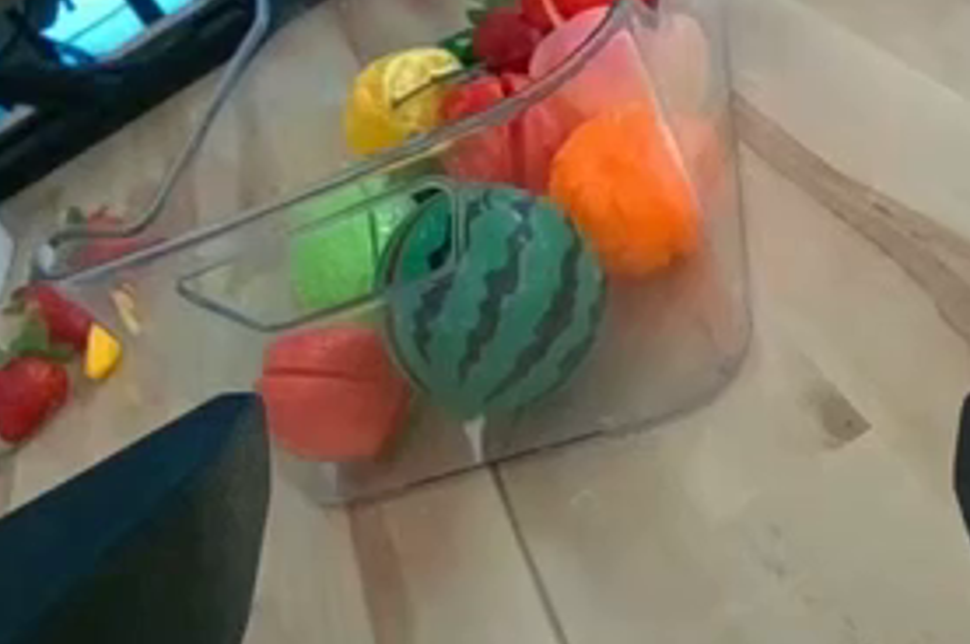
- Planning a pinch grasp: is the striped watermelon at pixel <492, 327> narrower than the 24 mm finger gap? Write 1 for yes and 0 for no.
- 0
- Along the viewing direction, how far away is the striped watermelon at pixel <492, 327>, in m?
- About 0.285 m
